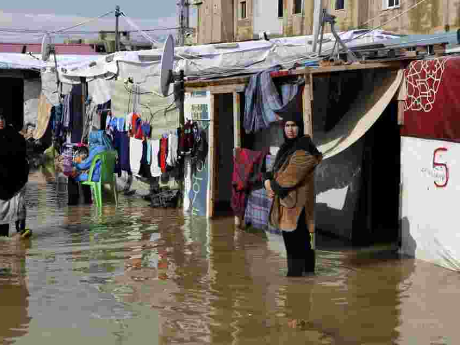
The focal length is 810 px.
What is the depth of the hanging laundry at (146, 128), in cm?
1287.5
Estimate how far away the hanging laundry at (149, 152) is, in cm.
1277.3
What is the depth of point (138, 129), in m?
13.01
